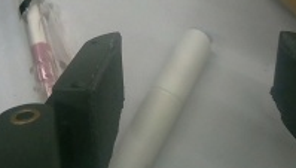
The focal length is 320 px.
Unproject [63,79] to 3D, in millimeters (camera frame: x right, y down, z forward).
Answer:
(-19, -1, 76)

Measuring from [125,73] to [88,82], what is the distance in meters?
0.053

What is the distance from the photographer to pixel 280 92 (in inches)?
3.69

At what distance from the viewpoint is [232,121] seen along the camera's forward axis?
112mm

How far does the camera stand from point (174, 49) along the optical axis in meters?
0.119

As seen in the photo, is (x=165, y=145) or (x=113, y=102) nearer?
(x=113, y=102)

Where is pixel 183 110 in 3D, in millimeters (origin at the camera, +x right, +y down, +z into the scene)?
(13, 9, 117)

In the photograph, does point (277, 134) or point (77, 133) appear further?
point (277, 134)

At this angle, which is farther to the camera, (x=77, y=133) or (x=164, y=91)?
(x=164, y=91)

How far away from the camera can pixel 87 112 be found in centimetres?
7.2

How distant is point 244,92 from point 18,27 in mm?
100

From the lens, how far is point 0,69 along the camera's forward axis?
0.447 ft

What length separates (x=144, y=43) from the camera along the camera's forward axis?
13.1cm

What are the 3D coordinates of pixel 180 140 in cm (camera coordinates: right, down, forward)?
(1.2, 1.9, 11.2)

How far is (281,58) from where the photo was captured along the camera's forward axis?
3.53 inches

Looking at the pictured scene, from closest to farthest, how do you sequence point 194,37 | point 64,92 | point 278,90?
point 64,92
point 278,90
point 194,37

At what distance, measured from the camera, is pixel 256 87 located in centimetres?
11.6

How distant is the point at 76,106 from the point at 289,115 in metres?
0.057

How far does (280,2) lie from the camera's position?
0.129 meters

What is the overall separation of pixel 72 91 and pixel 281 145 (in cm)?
7.3

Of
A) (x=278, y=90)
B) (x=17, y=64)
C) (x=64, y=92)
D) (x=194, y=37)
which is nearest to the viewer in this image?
(x=64, y=92)
